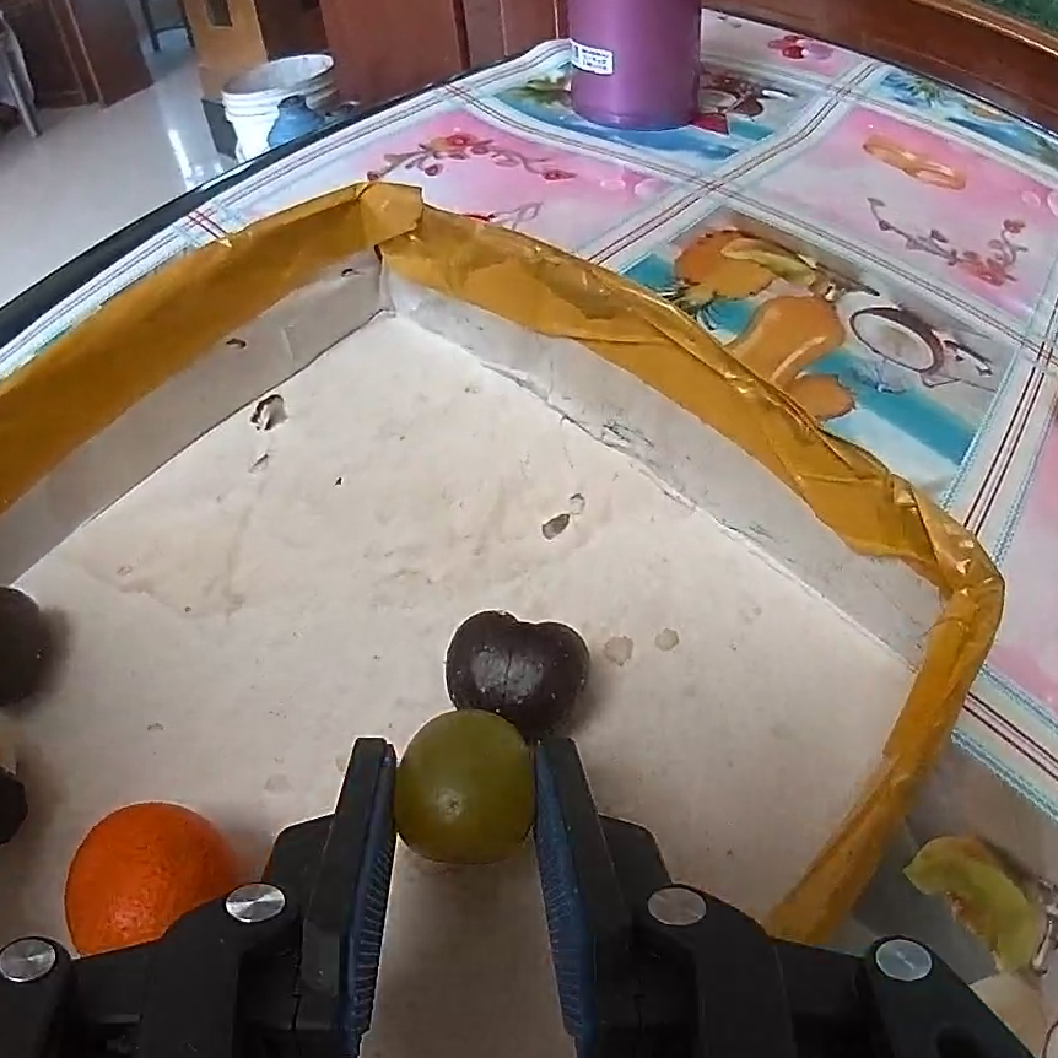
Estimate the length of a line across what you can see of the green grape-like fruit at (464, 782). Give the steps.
True size ≈ 2.4 cm
Edge pixels: (464, 711), (464, 863)
Size in pixels = 863 - 711 = 152 px
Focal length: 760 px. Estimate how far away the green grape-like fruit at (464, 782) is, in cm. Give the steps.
Depth = focal length * true size / size in pixels = 760 * 2.4 / 152 = 12.0 cm
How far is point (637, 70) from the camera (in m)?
0.278
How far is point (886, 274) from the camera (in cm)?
22.3
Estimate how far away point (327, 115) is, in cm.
128.9
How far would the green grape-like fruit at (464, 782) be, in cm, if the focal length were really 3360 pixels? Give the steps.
Depth = focal length * true size / size in pixels = 3360 * 2.4 / 152 = 53.1 cm
